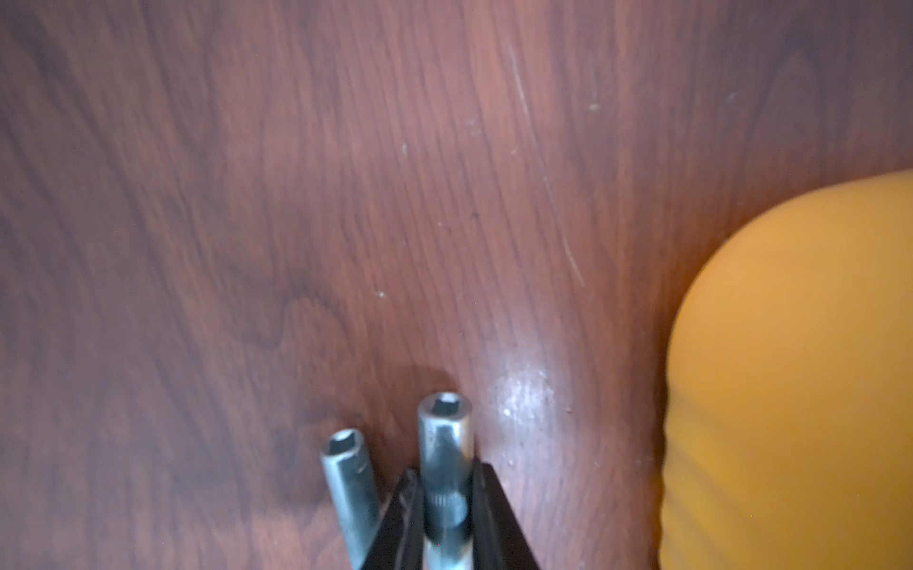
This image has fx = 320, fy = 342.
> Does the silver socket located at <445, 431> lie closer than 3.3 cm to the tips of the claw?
yes
